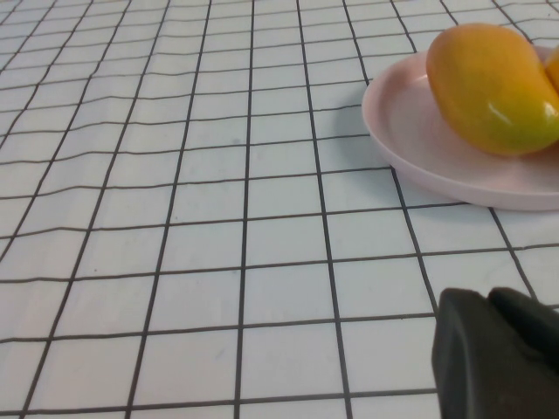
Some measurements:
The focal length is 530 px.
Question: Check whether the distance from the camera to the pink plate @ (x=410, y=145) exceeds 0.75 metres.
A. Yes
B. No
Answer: B. No

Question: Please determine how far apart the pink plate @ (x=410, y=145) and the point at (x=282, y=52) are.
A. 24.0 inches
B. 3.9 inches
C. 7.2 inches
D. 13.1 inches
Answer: C. 7.2 inches

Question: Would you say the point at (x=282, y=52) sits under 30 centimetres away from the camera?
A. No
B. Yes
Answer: A. No

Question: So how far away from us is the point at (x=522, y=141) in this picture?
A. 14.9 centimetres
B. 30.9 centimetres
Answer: B. 30.9 centimetres

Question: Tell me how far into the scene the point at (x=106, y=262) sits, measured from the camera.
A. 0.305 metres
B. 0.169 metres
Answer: A. 0.305 metres

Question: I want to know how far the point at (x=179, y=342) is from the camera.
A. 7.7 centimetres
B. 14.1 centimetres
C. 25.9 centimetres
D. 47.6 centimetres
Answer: C. 25.9 centimetres

